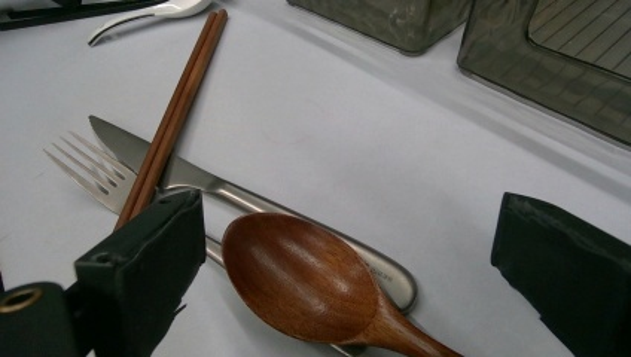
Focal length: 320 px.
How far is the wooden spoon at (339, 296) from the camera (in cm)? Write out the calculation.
Real size: about 3.6 cm
Edges: (298, 339), (368, 268)
Size in the image = sqrt((368 - 298)^2 + (339 - 268)^2) = 100 px
Distance from the camera = focal length * real size / size in the image = 320 * 3.6 / 100 = 11.5 cm
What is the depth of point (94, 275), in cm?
5.5
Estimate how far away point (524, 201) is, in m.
0.08
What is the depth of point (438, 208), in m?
0.15
